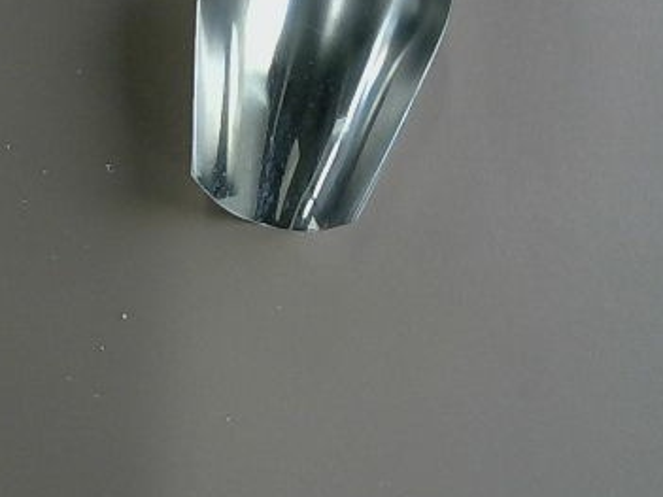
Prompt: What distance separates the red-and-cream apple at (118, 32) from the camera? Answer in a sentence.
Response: No red-and-cream apple in view, so I can't say.

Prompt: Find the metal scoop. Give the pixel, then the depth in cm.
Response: (318, 44), 33.9 cm

